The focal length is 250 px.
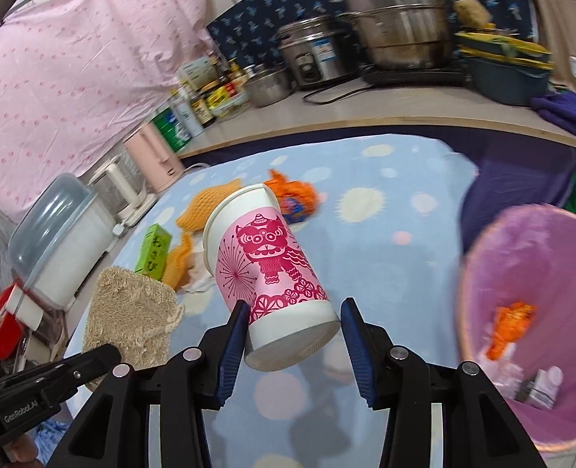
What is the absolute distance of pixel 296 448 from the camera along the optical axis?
143 millimetres

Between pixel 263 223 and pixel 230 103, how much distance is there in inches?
35.42

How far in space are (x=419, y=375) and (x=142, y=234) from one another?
604 mm

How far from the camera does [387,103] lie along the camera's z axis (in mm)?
450

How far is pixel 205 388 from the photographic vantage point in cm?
6.2

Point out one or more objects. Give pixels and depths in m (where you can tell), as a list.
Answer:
- pink paper cup [268,272]: 0.107 m
- pink-lined trash basket [575,280]

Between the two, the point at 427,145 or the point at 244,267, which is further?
the point at 427,145

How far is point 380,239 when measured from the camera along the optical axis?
0.260 m

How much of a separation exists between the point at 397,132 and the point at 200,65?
1110 mm

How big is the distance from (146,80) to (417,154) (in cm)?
109.7

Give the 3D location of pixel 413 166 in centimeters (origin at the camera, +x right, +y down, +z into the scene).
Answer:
(18.3, -10.2, 32.3)

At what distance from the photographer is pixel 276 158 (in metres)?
0.493

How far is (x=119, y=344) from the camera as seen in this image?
132 millimetres

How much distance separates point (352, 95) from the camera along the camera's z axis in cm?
56.4

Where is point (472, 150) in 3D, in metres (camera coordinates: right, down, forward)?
(0.399, -0.188, 0.410)

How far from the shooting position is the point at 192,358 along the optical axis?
71 millimetres

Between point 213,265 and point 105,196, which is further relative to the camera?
point 105,196

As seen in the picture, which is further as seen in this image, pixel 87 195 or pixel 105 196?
pixel 105 196
